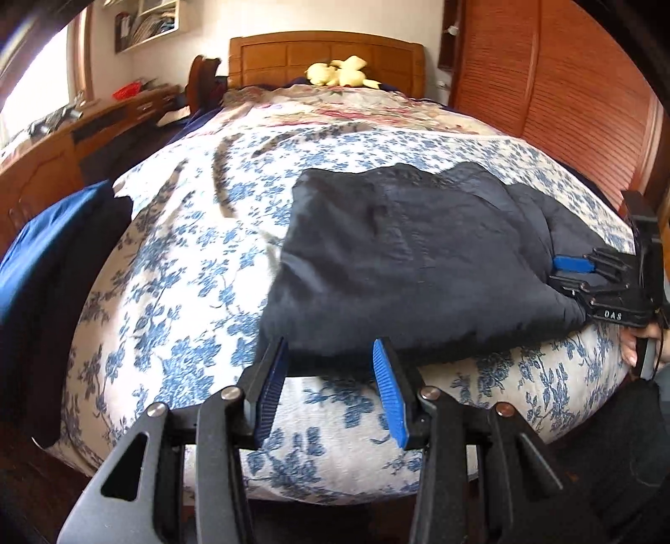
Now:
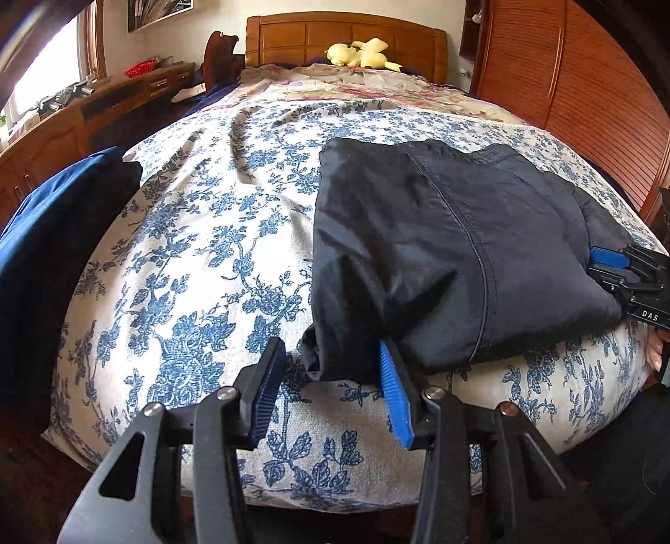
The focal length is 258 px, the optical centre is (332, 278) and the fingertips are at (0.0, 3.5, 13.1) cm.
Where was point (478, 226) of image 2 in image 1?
[427, 251]
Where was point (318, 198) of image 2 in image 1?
[287, 235]
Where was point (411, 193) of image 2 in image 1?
[370, 224]
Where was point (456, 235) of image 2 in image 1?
[405, 262]
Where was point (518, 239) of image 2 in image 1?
[465, 261]
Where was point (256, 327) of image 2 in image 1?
[238, 346]
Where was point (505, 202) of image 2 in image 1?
[458, 225]
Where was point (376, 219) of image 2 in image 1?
[337, 253]
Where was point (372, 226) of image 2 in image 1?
[328, 261]
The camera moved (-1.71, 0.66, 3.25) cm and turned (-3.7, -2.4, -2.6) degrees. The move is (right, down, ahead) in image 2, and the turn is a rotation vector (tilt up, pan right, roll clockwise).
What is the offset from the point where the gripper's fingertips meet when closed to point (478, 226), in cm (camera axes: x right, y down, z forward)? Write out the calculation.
Match in image 1: (427, 251)
Lens distortion: too large to triangulate
Depth by eye ~ 15.3 cm
Right of the camera ~ 9.9 cm
Down from the camera ~ -3.5 cm
Offset = (right, down, depth) - fingertips = (9.9, -3.5, 15.3) - (0.0, 3.5, 13.1) = (9.9, -7.0, 2.2) cm
If I closed now, would that point be between the fingertips? no
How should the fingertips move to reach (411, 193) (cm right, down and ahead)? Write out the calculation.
Match in image 1: (370, 224)
Lens distortion: too large to triangulate
Depth by eye ~ 18.1 cm
Right of the camera ~ 5.9 cm
Down from the camera ~ -6.3 cm
Offset = (right, down, depth) - fingertips = (5.9, -6.3, 18.1) - (0.0, 3.5, 13.1) = (5.9, -9.8, 5.0) cm
If I closed now, would that point be between the fingertips? no
